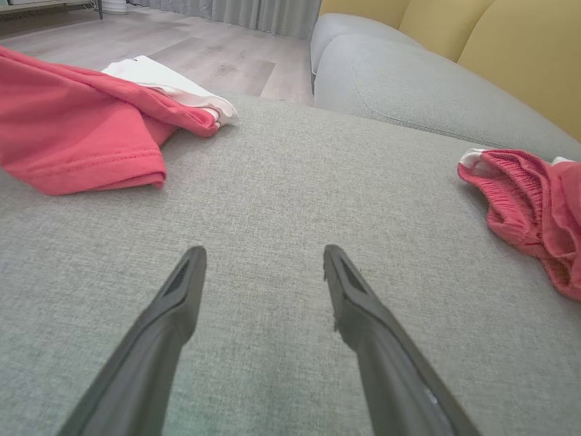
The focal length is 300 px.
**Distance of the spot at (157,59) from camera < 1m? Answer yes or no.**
No

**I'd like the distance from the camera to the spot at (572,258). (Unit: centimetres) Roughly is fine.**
~18cm

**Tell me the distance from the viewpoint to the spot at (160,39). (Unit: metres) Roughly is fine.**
~2.10m

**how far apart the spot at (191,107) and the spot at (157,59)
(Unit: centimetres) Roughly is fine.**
~182cm

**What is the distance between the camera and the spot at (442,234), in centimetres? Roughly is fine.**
~21cm

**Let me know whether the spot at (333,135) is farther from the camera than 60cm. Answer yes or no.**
No

